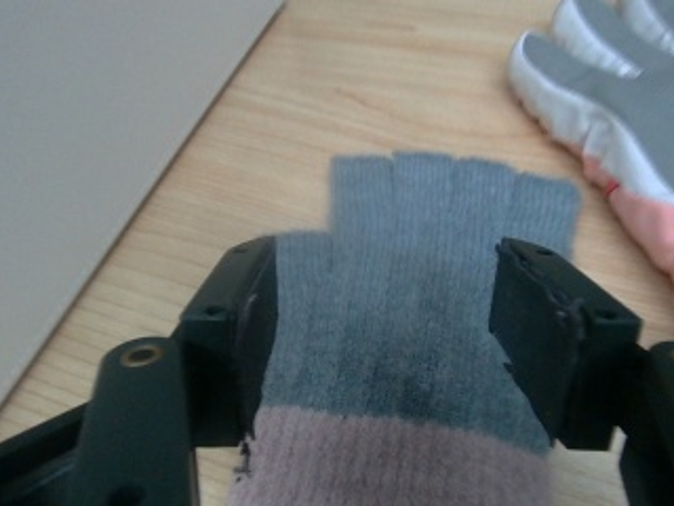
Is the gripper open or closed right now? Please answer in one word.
Open
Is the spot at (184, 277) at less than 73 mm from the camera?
No.
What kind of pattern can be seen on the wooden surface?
It has fine wood grain lines running across it.
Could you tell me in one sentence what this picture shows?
A black gripper is positioned over a grey fingerless knitted glove with a pinkish cuff on a light wooden surface, with part of a grey, white and pink glove-like item at the right.
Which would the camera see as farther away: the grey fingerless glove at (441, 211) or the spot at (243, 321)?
The grey fingerless glove at (441, 211).
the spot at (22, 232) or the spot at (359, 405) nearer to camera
The spot at (359, 405).
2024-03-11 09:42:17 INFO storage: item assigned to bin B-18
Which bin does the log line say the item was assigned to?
Bin B-18
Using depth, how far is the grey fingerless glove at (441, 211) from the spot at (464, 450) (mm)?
90 mm.
